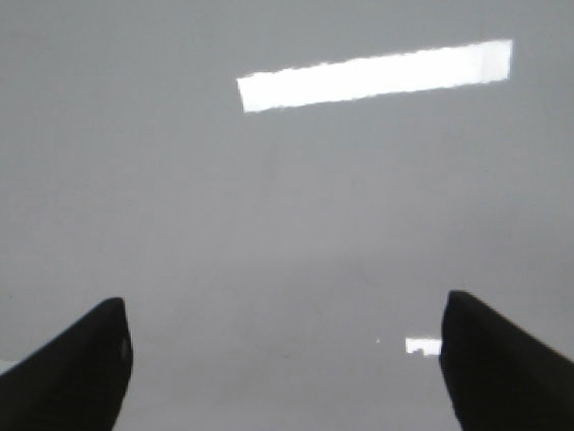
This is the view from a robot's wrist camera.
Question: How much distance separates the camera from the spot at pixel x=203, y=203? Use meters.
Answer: Somewhere near 0.358 m.

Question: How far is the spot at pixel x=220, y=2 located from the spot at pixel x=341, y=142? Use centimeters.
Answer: Around 15.0 cm.

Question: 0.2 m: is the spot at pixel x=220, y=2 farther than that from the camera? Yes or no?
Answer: Yes

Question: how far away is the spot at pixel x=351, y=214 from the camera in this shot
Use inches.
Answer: Looks like 13.5 in.

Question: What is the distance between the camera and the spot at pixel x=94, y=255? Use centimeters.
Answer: Looks like 36.1 cm.

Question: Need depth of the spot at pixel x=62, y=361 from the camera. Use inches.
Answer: Roughly 3.4 in.

